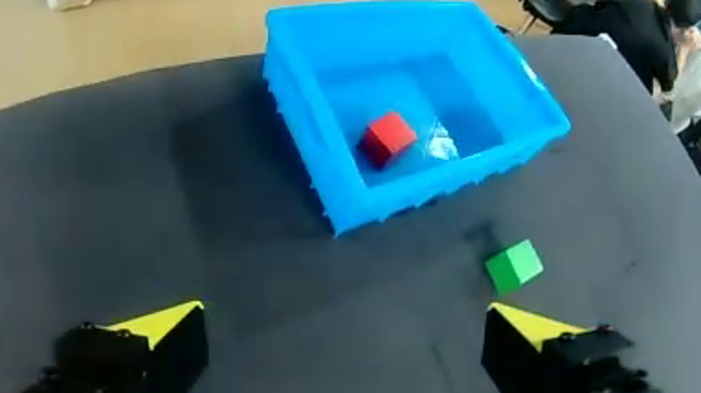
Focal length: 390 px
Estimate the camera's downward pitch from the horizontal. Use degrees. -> 58°.
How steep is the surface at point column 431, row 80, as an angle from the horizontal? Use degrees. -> 3°.
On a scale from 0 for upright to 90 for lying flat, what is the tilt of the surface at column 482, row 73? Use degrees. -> 2°.
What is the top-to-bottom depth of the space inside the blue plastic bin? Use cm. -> 6.8 cm.
